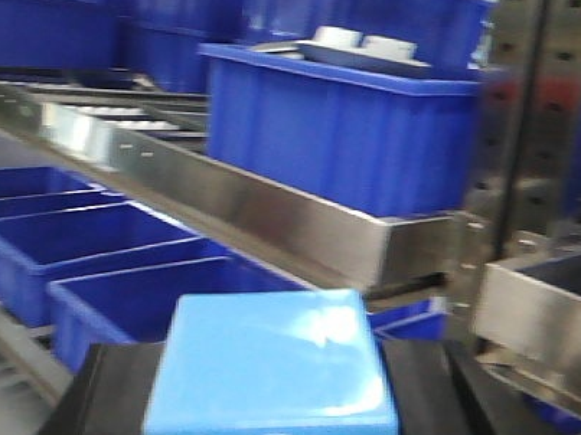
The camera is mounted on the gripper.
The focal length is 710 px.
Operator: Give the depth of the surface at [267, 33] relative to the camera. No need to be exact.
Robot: 1.5 metres.
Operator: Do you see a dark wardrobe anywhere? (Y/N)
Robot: N.
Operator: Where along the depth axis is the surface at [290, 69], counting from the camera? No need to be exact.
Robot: 0.9 metres.
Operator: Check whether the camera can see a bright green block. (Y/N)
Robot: N.
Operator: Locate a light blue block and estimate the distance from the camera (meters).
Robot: [273, 385], 0.1 metres
